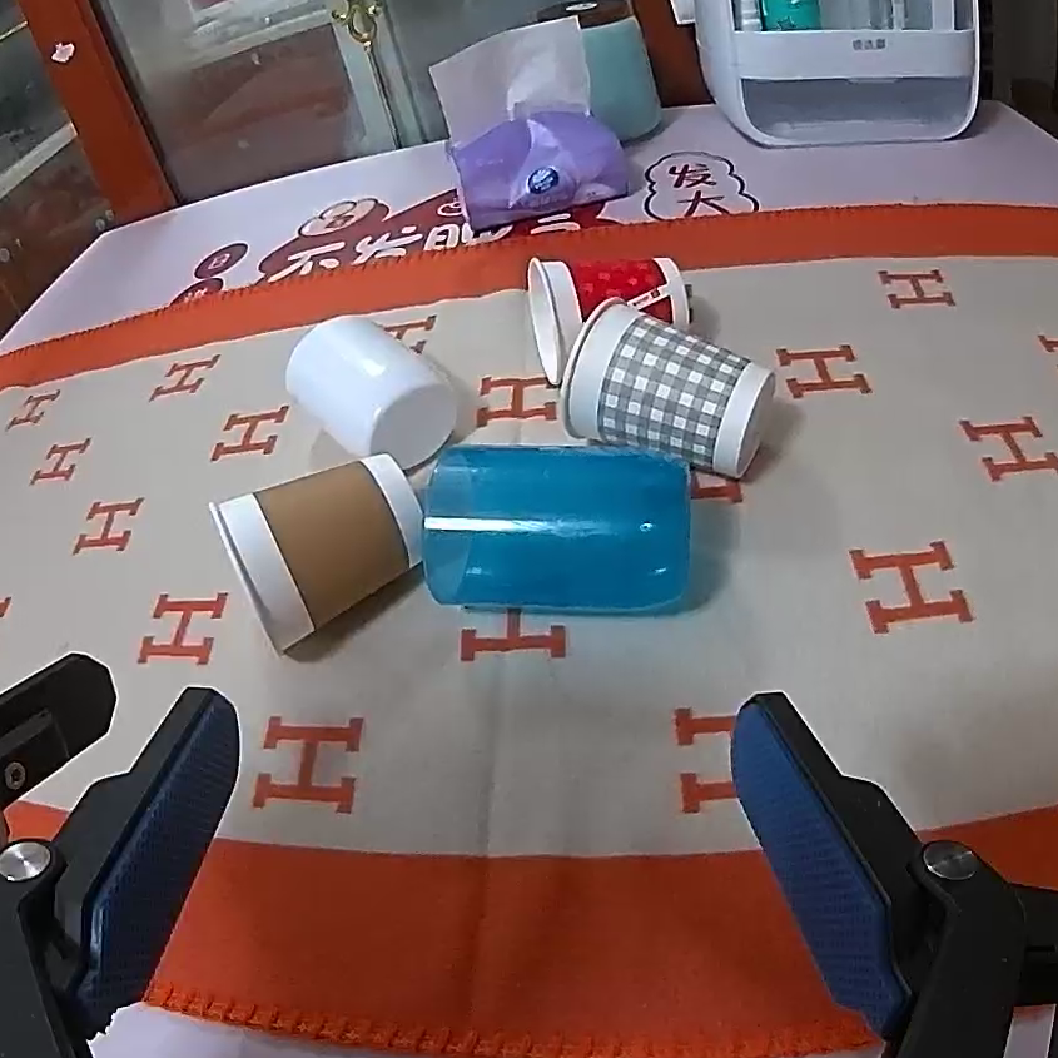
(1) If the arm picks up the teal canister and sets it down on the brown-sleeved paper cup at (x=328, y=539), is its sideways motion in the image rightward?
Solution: no
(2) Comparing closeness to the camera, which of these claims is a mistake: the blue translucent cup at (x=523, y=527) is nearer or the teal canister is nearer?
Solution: the teal canister is nearer
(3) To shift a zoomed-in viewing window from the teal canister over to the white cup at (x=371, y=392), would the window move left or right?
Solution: left
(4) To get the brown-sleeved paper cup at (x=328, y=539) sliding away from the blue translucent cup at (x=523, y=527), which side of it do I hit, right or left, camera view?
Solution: right
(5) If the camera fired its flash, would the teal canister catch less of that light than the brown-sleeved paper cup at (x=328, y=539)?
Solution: yes
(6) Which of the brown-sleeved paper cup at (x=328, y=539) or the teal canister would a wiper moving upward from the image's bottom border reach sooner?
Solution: the brown-sleeved paper cup
